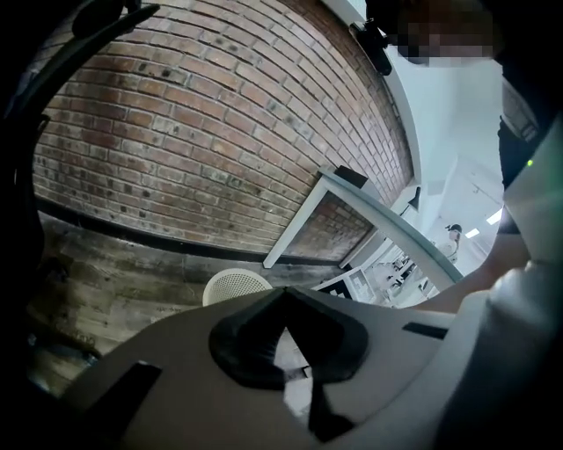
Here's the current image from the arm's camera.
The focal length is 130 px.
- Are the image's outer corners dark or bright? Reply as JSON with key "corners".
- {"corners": "dark"}
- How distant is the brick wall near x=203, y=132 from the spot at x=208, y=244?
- The spot at x=208, y=244 and the brick wall near x=203, y=132 are 56.3 cm apart.
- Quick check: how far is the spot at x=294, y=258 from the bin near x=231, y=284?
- The straight-line distance between the spot at x=294, y=258 and the bin near x=231, y=284 is 66.1 cm.
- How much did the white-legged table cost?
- Can't tell from the photo
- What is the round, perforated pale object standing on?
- The floor
